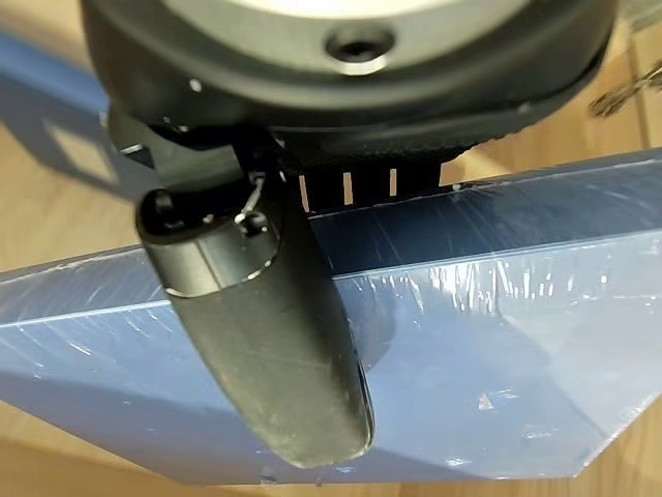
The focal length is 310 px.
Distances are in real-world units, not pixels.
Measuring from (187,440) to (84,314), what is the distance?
11.8 cm

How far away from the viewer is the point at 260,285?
62 mm

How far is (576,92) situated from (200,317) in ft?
0.272

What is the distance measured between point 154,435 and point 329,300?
0.543 feet

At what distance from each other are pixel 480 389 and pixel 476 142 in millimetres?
100

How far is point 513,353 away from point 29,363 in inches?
7.22

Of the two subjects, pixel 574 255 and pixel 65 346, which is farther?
pixel 65 346

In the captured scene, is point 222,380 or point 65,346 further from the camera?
point 65,346

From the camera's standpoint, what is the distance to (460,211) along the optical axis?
9.0 cm

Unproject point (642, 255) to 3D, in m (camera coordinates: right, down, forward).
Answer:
(0.077, -0.001, 0.077)

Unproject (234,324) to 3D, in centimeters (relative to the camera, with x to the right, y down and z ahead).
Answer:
(-2.0, 1.4, 6.6)

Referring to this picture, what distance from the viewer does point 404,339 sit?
0.101 meters

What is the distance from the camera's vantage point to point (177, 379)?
128mm

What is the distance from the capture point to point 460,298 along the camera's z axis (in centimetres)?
9.0

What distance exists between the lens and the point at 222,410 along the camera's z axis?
149 mm

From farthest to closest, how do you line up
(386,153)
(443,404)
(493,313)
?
(443,404) → (493,313) → (386,153)

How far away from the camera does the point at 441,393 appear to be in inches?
4.96

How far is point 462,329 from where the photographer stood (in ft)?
0.322

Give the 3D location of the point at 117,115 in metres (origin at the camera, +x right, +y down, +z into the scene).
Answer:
(-0.041, -0.028, 0.061)

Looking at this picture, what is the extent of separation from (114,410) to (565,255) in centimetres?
19.5

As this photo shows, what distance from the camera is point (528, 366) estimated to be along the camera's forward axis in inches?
4.37

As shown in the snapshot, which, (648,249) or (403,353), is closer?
(648,249)

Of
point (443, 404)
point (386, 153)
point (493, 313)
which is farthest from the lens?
point (443, 404)
